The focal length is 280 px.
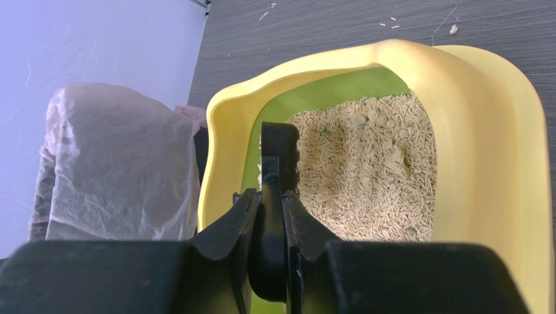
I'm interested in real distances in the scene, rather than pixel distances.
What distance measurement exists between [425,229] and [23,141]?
736 millimetres

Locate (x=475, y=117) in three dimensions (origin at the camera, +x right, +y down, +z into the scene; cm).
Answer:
(9.6, -2.1, 13.4)

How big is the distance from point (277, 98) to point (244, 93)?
72 millimetres

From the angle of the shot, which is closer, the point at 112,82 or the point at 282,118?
the point at 282,118

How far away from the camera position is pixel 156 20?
685 mm

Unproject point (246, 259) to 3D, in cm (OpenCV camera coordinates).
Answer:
(-0.8, 3.0, 8.6)

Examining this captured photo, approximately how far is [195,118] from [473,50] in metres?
0.299

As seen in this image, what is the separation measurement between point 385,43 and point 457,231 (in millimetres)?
99

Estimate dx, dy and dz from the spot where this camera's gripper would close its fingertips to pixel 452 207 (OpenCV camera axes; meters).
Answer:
(0.084, 0.003, -0.021)

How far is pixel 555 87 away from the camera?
211mm

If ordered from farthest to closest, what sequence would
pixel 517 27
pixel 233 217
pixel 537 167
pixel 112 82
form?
pixel 112 82, pixel 517 27, pixel 537 167, pixel 233 217

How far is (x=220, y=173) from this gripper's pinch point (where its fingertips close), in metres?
0.169

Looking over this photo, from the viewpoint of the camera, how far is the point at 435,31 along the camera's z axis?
0.920ft

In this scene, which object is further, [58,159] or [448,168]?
[58,159]

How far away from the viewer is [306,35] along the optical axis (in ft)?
1.363

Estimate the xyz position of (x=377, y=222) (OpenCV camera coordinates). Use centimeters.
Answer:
(10.1, 6.1, 27.9)

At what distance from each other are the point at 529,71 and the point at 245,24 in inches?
17.84

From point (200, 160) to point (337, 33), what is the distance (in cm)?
24.2

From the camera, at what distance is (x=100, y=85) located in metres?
0.320

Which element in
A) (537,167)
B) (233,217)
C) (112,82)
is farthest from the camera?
(112,82)

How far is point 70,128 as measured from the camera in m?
0.252

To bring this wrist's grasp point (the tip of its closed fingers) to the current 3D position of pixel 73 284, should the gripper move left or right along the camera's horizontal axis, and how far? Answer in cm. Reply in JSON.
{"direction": "left", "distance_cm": 1.9}

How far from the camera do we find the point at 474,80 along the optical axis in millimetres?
149

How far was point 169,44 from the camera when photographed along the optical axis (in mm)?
717

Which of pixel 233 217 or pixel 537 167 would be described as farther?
pixel 537 167

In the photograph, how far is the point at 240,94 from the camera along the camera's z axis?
0.262 metres

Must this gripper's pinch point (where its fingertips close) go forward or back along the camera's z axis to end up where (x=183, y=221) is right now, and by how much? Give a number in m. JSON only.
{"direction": "forward", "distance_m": 0.132}
